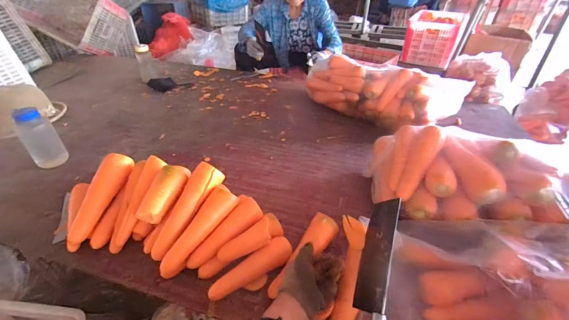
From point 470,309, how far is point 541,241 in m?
0.158

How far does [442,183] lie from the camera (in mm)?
559

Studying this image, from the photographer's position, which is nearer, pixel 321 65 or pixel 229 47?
pixel 321 65

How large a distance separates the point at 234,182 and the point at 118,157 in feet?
0.956

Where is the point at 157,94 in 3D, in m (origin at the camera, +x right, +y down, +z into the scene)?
(-0.566, -0.293, 1.227)

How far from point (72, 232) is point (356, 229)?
57.3 cm

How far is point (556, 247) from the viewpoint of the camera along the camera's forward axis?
428mm

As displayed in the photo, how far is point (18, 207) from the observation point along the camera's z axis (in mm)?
780

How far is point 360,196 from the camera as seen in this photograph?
0.730 metres

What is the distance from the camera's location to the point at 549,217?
0.492m

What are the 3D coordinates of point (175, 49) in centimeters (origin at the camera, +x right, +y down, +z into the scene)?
(-86.4, -87.1, 218.0)

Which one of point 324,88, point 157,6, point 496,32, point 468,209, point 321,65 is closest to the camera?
point 468,209

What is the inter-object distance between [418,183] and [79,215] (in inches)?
28.42

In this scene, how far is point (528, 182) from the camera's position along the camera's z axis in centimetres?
51.1

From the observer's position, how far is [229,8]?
2497mm

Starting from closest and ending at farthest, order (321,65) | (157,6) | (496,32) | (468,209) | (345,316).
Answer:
(345,316) < (468,209) < (321,65) < (496,32) < (157,6)

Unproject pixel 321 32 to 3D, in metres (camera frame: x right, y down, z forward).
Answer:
(0.198, -0.678, 1.458)

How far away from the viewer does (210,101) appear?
3.857 feet

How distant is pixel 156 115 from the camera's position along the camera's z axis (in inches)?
42.95

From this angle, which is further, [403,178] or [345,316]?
[403,178]

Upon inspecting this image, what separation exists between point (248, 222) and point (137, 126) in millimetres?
705

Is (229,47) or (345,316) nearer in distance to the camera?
(345,316)

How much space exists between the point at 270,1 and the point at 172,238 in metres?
1.324
